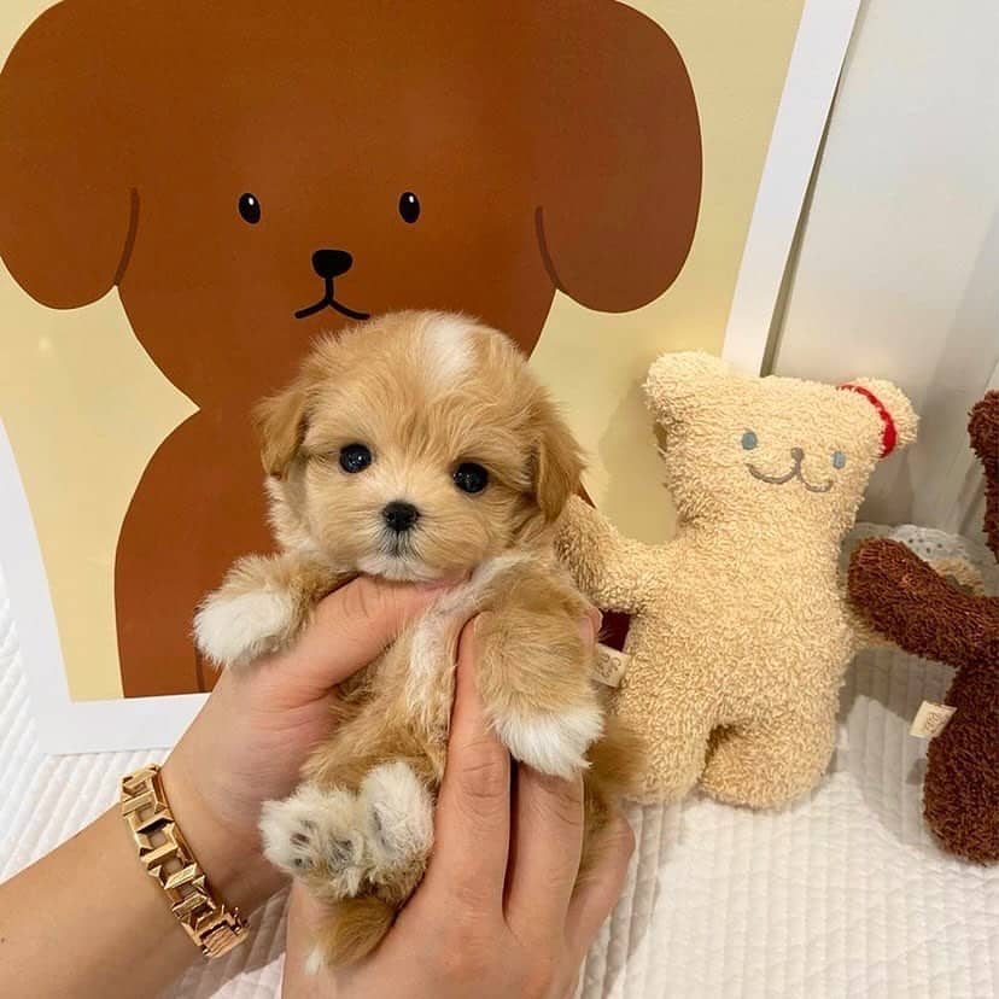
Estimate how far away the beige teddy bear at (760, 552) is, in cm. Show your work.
Opposite edges: (732, 367), (735, 806)
Actual size ≈ 15.9 cm
Apparent size = √((735 - 732)² + (806 - 367)²) = 439 px
Focal length ≈ 910 px
Distance from the camera = focal length · actual size / apparent size = 910 · 15.9 / 439 = 33.0 cm
